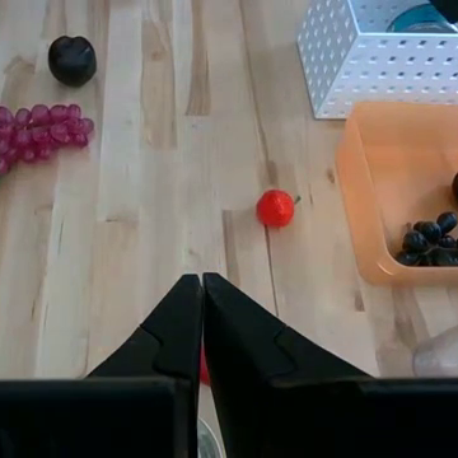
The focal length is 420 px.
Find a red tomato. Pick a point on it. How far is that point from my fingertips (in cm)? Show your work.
Where the fingertips would meet: at (209, 297), depth ≈ 10.9 cm
Red tomato: at (275, 205), depth ≈ 40.7 cm
Ahead = object depth - fingertip depth = 40.7 - 10.9 = 29.8 cm
Right of the fingertips ≈ 9.3 cm
Down from the fingertips ≈ -3.9 cm
Distance = √(ahead² + right² + down²) = √(29.8² + 9.3² + (-3.9)²) = 31.5 cm
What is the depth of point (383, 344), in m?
0.383
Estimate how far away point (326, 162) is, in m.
0.473
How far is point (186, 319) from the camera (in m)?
0.078
